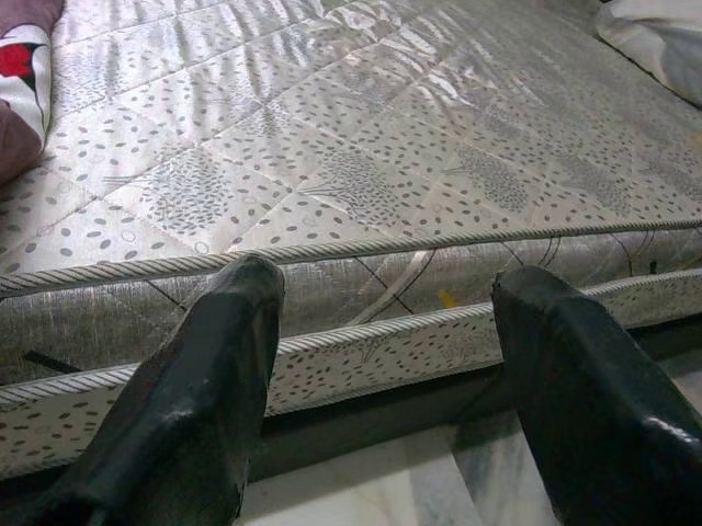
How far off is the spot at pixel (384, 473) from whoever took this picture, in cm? roughly 65.6 centimetres
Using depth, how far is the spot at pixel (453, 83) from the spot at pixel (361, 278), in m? roughly 0.389 metres
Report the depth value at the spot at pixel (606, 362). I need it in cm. roughly 6.2 centimetres
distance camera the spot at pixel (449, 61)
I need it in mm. roughly 659 millimetres
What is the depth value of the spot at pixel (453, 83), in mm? roughly 608 millimetres
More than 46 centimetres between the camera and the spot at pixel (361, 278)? no
